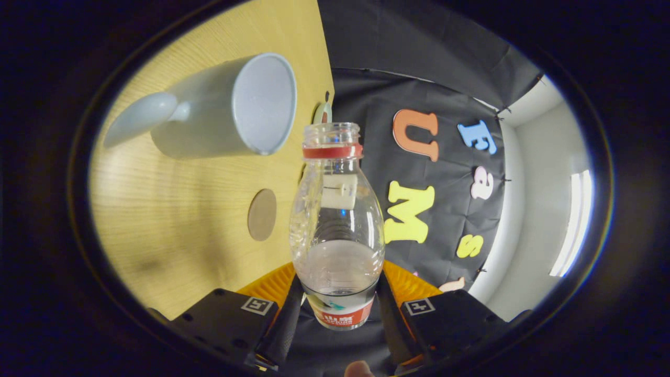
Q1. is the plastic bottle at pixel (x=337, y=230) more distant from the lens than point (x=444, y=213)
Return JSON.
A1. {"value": false}

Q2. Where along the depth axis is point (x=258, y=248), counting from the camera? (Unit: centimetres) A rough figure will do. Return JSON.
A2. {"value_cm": 31}

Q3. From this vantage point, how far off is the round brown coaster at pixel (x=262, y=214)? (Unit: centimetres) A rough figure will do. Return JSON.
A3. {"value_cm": 32}

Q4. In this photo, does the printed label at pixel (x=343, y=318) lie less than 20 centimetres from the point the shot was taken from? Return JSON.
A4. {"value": true}

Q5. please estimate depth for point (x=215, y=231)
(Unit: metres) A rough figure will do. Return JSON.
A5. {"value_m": 0.19}

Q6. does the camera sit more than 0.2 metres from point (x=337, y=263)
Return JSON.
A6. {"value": false}

